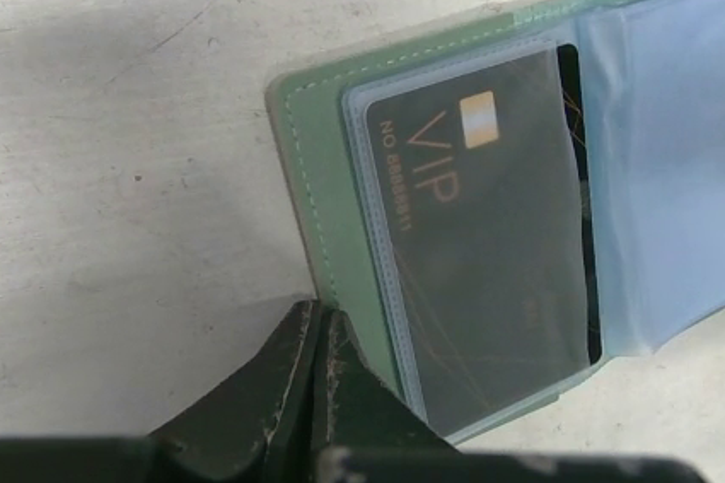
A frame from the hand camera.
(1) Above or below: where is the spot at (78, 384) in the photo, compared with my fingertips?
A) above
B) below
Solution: B
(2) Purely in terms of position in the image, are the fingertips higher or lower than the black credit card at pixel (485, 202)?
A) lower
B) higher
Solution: A
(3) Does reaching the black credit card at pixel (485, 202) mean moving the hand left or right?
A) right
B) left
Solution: A
